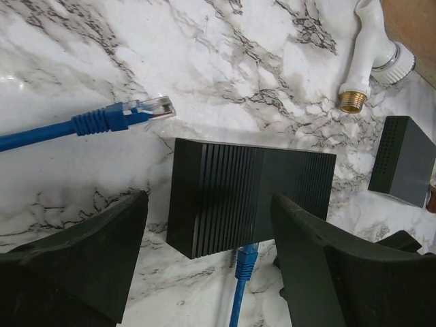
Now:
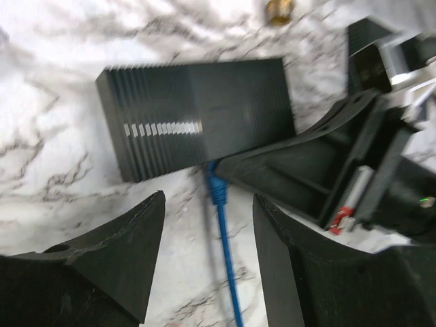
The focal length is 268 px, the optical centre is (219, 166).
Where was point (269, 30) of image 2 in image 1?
[335, 112]
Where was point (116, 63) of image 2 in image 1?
[222, 127]
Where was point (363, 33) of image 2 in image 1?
[400, 129]
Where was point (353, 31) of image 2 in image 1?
[392, 123]
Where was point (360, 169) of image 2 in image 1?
hidden
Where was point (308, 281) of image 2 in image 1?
on the gripper
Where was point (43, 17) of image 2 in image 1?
[182, 76]
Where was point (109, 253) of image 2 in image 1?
on the gripper
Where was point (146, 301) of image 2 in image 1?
on the gripper
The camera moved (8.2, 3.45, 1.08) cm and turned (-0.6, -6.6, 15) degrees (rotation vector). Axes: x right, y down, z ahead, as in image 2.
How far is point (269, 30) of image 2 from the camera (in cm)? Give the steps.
Same point in image 1: (335, 112)
Lens distortion: small
Without the rotation = (335, 112) rotated by (0.6, 6.6, -15) degrees = (354, 72)
Parallax in x = 354 - 269 = 85 px
Pixels from centre = 354 - 219 = 135 px
Depth = (focal length * move right - pixels from centre * move ahead) / parallax = (268 * 8.2 - 135 * 1.08) / 85 = (2197.6 - 145.8) / 85 = 2051.8 / 85 = 24.1 cm
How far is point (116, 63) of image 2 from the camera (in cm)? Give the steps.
Same point in image 1: (222, 127)
Lens distortion: small
Without the rotation = (222, 127) rotated by (0.6, 6.6, -15) degrees = (242, 120)
Parallax in x = 242 - 116 = 126 px
Pixels from centre = 242 - 219 = 23 px
Depth = (focal length * move right - pixels from centre * move ahead) / parallax = (268 * 8.2 - 23 * 1.08) / 126 = (2197.6 - 24.84) / 126 = 2172.76 / 126 = 17.2 cm
